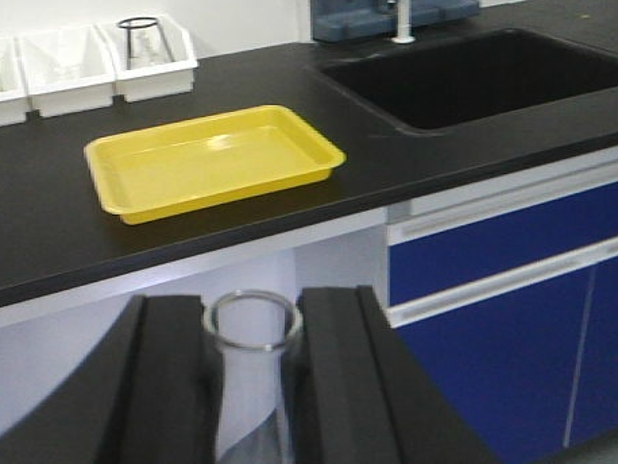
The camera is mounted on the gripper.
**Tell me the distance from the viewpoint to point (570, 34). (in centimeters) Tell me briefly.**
Around 146 cm.

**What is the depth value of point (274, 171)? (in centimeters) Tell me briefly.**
The camera is 96 cm from point (274, 171).

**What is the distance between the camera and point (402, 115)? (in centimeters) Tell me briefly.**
151 cm.

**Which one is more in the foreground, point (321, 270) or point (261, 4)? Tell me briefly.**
Point (321, 270) is in front.

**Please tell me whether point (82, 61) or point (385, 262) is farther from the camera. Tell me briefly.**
Point (82, 61) is the more distant one.

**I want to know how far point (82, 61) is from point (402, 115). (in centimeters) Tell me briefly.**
Roughly 71 cm.

